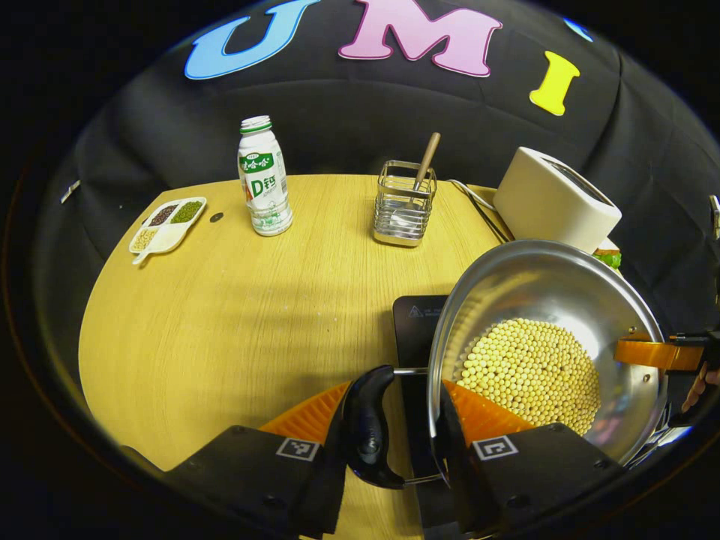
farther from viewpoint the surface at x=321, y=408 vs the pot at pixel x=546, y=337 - The pot at pixel x=546, y=337
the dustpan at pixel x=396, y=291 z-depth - No dustpan in this image
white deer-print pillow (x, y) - Can't see any white deer-print pillow
